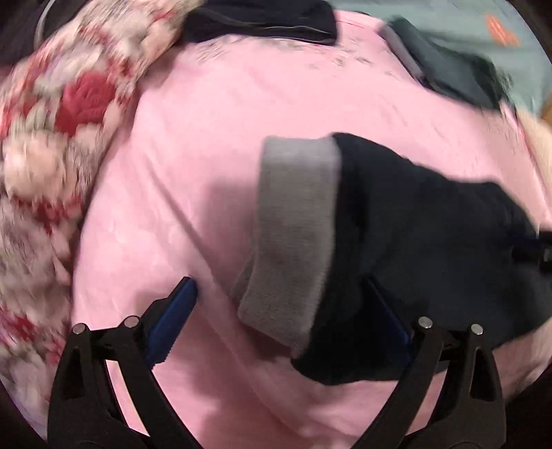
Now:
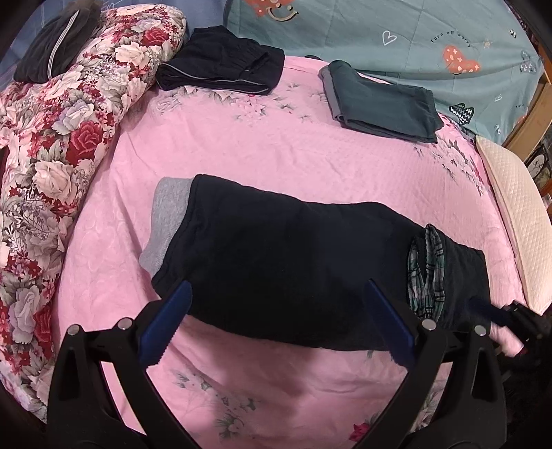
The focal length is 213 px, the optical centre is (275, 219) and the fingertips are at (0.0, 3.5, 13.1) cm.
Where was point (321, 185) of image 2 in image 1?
[437, 152]
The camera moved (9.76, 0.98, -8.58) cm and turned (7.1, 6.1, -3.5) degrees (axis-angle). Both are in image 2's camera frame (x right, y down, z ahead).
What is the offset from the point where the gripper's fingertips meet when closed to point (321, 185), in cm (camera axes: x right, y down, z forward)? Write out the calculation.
Same point in image 1: (437, 152)
Lens distortion: too large to triangulate
Depth by eye ≈ 28.2 cm
Right of the camera ≈ 6.1 cm
Down from the camera ≈ -4.7 cm
From the fingertips = (right, down, depth) - fingertips = (6.1, -4.7, 28.2) - (0.0, 3.5, 13.1) = (6.1, -8.2, 15.1) cm
If I closed now, would that point be between the fingertips? no
